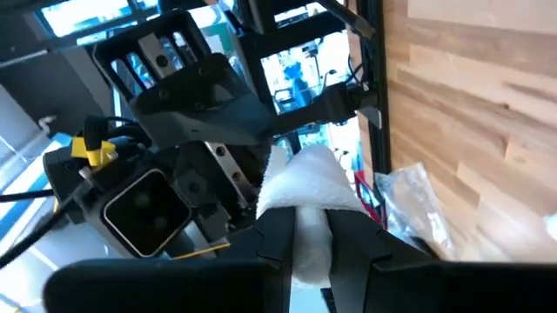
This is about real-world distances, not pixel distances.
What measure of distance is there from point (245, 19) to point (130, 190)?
83.4 centimetres

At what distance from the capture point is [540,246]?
38.7 centimetres

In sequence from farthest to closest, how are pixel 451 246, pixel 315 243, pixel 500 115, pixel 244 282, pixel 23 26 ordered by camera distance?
pixel 23 26 > pixel 451 246 > pixel 500 115 > pixel 315 243 > pixel 244 282

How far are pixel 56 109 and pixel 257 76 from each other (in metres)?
2.827

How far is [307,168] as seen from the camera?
106 millimetres

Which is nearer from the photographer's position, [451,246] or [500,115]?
[500,115]

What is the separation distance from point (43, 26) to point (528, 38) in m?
3.547

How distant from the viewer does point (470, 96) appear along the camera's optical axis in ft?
1.363

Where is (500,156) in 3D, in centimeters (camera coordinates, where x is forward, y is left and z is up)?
(39.9, -31.5, 0.3)

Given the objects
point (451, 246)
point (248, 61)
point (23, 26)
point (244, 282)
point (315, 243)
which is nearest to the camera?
point (244, 282)

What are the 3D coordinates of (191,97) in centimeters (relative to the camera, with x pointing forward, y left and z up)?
(15.8, 5.1, 3.5)

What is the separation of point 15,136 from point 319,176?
10.898ft

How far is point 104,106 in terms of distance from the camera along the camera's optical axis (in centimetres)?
281.0

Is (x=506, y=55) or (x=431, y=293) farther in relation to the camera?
(x=506, y=55)

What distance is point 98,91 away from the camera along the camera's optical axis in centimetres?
276.5

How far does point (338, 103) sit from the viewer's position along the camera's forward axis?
0.636 m

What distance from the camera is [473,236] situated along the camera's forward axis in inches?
20.61

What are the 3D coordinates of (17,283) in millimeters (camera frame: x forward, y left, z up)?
(2390, 2254, -1061)

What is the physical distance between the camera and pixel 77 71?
2689 mm

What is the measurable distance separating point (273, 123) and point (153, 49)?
3.66 inches

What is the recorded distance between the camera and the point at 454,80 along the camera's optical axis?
43.5 cm

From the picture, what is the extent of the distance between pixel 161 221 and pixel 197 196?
0.091 feet

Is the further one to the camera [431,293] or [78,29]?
[78,29]
